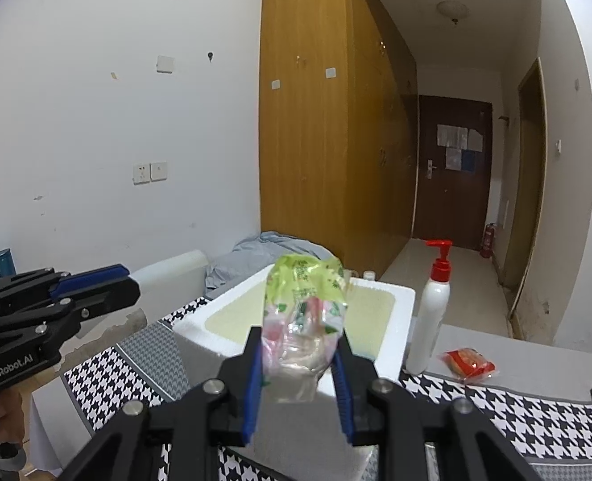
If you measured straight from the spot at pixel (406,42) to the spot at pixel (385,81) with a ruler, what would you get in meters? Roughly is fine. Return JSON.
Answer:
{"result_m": 1.35}
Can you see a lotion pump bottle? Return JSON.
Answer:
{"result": true}
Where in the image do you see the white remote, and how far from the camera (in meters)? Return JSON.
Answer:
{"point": null, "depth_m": null}
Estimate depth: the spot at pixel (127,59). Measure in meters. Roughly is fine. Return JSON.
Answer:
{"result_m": 0.79}
